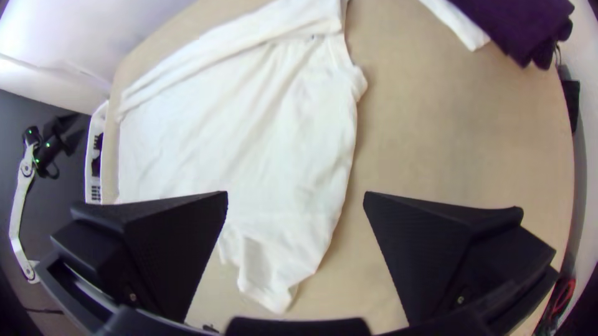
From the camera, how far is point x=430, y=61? Its depth is about 20.4 centimeters.
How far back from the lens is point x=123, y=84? Its depth is about 52.1 centimeters.
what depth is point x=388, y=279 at It's 18.9 centimeters away.
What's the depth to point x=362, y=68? Its depth is about 23.5 centimeters.
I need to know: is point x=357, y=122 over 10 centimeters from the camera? yes
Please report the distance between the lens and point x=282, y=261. 23.9 centimeters.
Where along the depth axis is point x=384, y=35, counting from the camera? 22.9 centimeters, roughly.
